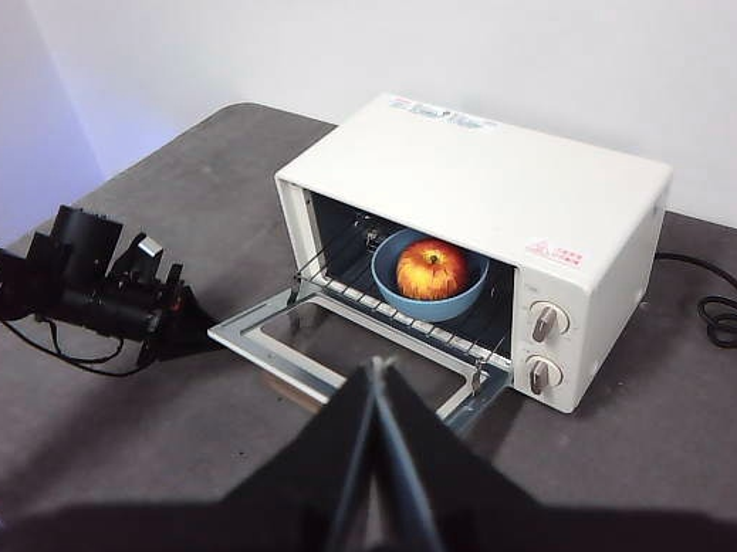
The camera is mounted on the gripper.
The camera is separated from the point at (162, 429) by 71.2 cm.
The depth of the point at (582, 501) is 60.2 cm.
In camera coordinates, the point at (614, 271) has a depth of 56.6 cm.
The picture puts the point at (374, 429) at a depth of 10.9 cm.
